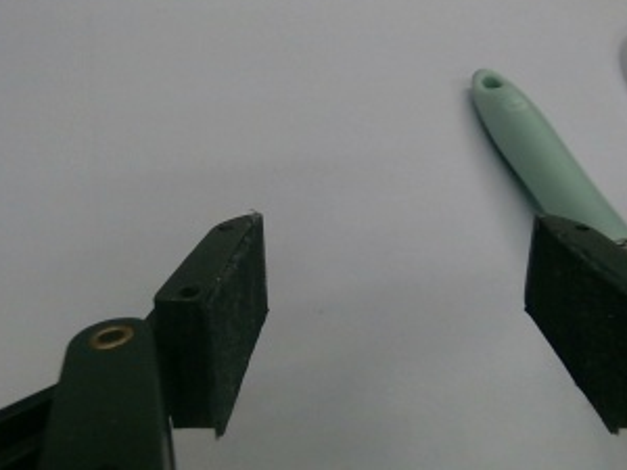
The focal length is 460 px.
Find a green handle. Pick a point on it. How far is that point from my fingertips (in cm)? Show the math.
Where the fingertips would meet: at (387, 249), depth ≈ 11.4 cm
Green handle: at (563, 191), depth ≈ 18.0 cm
Forward = object depth - fingertip depth = 18.0 - 11.4 = 6.6 cm
Right of the fingertips ≈ 7.6 cm
Down from the fingertips ≈ -1.9 cm
Straight-line distance = sqrt(forward^2 + right^2 + down^2) = sqrt(6.6^2 + 7.6^2 + (-1.9)^2) = 10.2 cm
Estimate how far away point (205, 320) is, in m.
0.067
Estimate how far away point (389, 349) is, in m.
0.151
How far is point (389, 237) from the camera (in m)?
0.179
